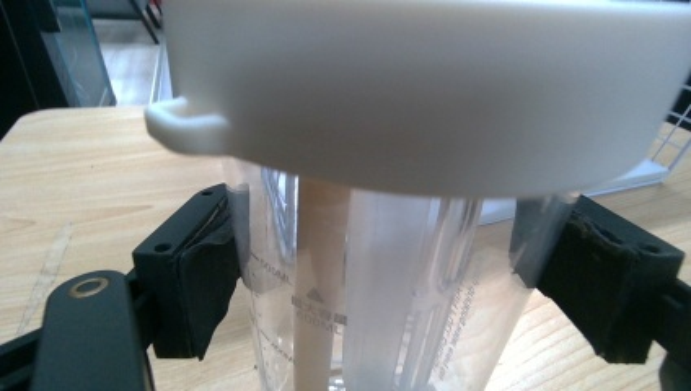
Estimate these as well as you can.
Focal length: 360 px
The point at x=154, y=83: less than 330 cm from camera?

yes

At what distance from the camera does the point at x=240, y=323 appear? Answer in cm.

approximately 20.0 cm

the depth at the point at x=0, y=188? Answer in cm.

approximately 26.3 cm

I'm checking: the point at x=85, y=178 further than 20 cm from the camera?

yes

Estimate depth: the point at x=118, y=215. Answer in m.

approximately 0.251 m

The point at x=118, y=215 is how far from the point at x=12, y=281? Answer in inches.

approximately 2.6 in

